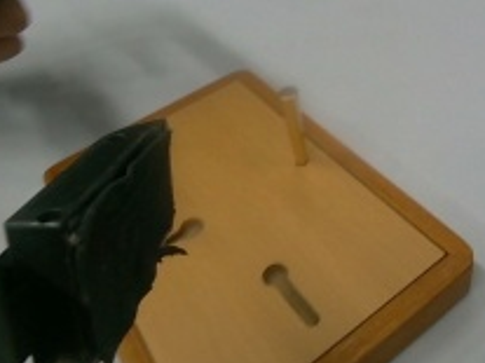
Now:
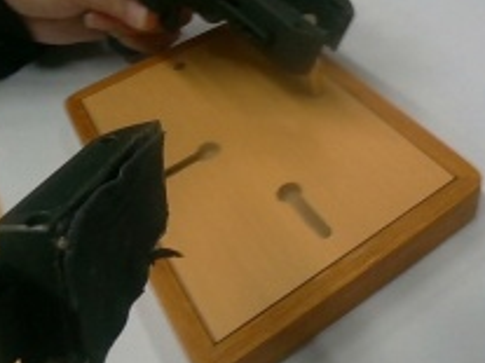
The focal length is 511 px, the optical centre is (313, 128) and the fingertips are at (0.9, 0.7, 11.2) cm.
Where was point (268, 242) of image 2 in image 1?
[253, 332]
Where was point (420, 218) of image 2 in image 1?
[412, 301]
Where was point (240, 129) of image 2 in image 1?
[223, 204]
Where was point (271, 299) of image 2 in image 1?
out of view
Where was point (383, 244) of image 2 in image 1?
[373, 332]
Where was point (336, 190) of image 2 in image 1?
[323, 272]
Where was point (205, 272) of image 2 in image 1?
out of view
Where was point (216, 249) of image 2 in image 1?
[200, 341]
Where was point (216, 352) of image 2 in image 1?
out of view
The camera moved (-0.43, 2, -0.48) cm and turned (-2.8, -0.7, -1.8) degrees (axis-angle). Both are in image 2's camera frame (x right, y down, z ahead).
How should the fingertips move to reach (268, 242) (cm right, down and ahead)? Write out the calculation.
In image 1: (253, 332)
Lens distortion: small
Corrected for the turn = (253, 332) rotated by (2.8, 0.7, 1.8) degrees = (254, 301)
Disparity in y = 301 - 242 = 59 px
Pixels from centre = 301 - 128 = 173 px
Depth = (focal length * move down - pixels from centre * move ahead) / disparity = (511 * 2 - 173 * (-0.48)) / 59 = (1022 - (-83.04)) / 59 = 1105.04 / 59 = 18.7 cm
Right of the camera = (x - centre x) * depth / focal length = (268 - 313) * 18.7 / 511 = -1.6 cm
Down from the camera = (y - centre y) * depth / focal length = (242 - 128) * 18.7 / 511 = 4.2 cm
From the fingertips = (right, down, depth) - fingertips = (-1.6, 4.2, 18.7) - (0.9, 0.7, 11.2) = (-2.5, 3.5, 7.5) cm
Would closing now pinch that exact spot? no
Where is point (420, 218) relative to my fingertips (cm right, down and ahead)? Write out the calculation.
In image 1: (412, 301)
Lens distortion: small
Corrected for the turn = (412, 301) rotated by (2.8, 0.7, 1.8) degrees = (412, 277)
Disparity in y = 277 - 218 = 59 px
Pixels from centre = 277 - 128 = 149 px
Depth = (focal length * move down - pixels from centre * move ahead) / disparity = (511 * 2 - 149 * (-0.48)) / 59 = (1022 - (-71.52)) / 59 = 1093.52 / 59 = 18.5 cm
Right of the camera = (x - centre x) * depth / focal length = (420 - 313) * 18.5 / 511 = 3.9 cm
Down from the camera = (y - centre y) * depth / focal length = (218 - 128) * 18.5 / 511 = 3.3 cm
From the fingertips = (right, down, depth) - fingertips = (3.9, 3.3, 18.5) - (0.9, 0.7, 11.2) = (3.0, 2.6, 7.3) cm
Would closing now pinch that exact spot? no
